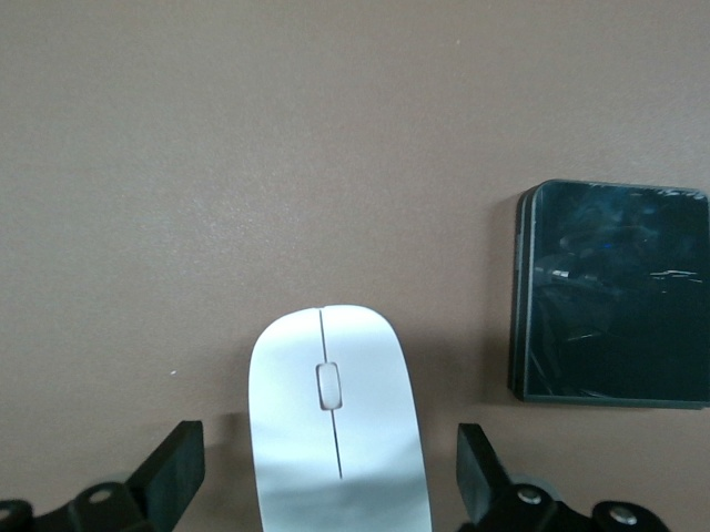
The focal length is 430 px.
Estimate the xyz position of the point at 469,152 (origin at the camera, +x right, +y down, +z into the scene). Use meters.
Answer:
(0.045, -0.048, 0.172)

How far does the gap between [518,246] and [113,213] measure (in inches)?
6.25

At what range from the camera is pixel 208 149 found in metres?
0.167

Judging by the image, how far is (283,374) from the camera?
0.150 metres

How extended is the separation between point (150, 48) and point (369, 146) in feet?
0.308

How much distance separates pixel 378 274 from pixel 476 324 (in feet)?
0.145

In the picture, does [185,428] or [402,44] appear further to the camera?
[402,44]

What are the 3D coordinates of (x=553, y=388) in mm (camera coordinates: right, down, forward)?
(72, 44, 158)

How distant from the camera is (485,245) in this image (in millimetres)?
173

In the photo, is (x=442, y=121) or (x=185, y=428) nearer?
(x=185, y=428)

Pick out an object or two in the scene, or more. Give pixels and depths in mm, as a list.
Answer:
- small glossy white oval mouse (336, 427): 148 mm

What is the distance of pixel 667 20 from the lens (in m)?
0.176

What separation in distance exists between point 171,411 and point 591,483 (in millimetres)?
172

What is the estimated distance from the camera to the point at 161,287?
0.546 ft

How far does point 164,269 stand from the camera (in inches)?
6.56

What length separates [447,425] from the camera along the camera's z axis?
0.565 feet

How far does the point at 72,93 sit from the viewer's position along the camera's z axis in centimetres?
16.5

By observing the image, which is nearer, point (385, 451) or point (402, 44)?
point (385, 451)
